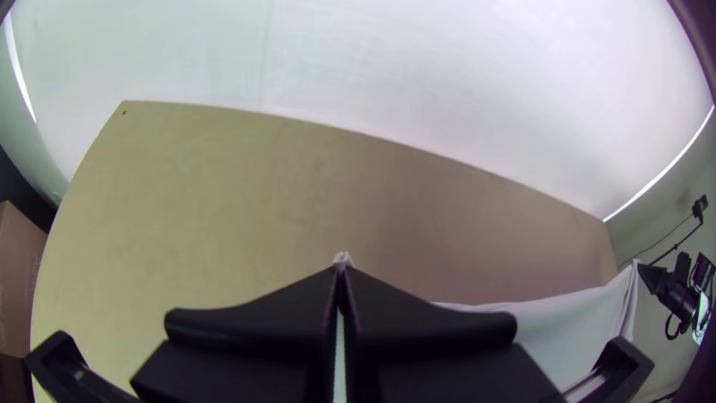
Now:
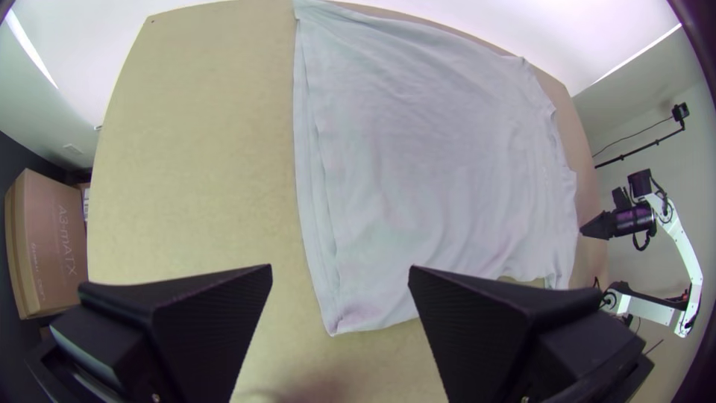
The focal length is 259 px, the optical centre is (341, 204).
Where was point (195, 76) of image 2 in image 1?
[148, 255]
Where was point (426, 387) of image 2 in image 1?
out of view
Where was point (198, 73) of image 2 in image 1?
[152, 250]
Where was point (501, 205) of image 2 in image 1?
out of view
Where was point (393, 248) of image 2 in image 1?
out of view
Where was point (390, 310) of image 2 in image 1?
out of view
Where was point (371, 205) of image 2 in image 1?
out of view
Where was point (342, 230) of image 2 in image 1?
out of view
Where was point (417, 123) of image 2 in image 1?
hidden
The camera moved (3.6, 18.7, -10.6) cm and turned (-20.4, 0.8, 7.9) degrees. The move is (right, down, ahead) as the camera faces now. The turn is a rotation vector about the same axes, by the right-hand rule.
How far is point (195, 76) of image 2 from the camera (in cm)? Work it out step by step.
Same point in image 1: (148, 255)
Lens distortion: too large to triangulate
Depth by eye ≈ 29.2 cm
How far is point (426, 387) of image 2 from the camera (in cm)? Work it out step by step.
Same point in image 1: out of view, so can't triangulate
Depth by eye ≈ 27.8 cm
